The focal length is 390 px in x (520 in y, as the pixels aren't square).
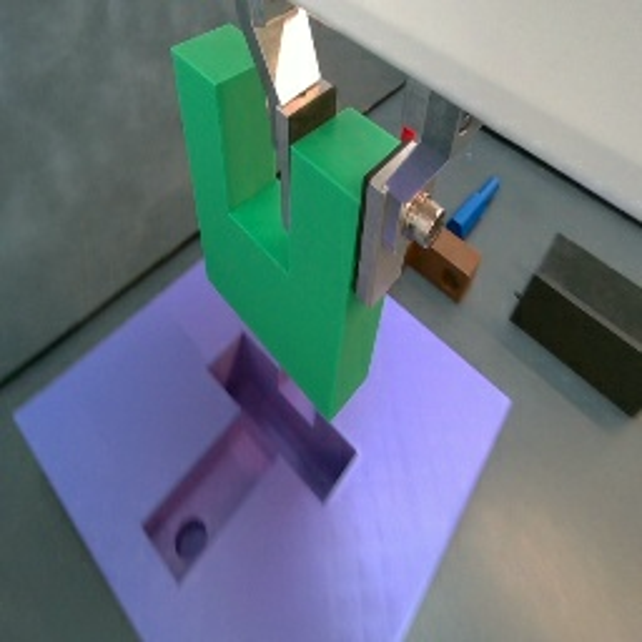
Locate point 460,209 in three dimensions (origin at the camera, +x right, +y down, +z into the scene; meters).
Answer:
(0.162, -0.095, 0.431)

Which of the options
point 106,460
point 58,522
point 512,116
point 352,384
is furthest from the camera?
point 58,522

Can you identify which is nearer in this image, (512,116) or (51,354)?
(512,116)

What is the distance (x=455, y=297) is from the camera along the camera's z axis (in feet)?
1.268

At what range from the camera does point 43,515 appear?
261 mm

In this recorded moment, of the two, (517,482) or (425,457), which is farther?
(517,482)

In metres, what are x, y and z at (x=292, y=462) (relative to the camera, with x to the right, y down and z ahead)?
(-0.015, 0.074, 0.280)

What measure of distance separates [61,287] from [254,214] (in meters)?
0.230

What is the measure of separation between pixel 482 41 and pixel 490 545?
28.0cm

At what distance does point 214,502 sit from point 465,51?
231 millimetres

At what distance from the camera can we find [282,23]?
117mm

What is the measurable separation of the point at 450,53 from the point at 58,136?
356 millimetres

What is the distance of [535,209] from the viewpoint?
47.9 centimetres

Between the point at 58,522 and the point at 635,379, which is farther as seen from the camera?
the point at 635,379

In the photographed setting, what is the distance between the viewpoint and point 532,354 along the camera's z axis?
366mm

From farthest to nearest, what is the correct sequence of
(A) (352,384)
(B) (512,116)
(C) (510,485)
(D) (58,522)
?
(C) (510,485)
(D) (58,522)
(A) (352,384)
(B) (512,116)

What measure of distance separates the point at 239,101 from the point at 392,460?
17.6 cm

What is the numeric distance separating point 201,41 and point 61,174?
0.744 feet

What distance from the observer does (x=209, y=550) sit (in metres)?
0.211

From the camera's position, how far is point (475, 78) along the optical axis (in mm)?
67

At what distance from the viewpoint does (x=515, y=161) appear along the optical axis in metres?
0.528

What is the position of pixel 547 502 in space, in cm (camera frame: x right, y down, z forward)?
(17.8, 10.2, 29.6)

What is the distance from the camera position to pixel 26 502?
26.4 centimetres
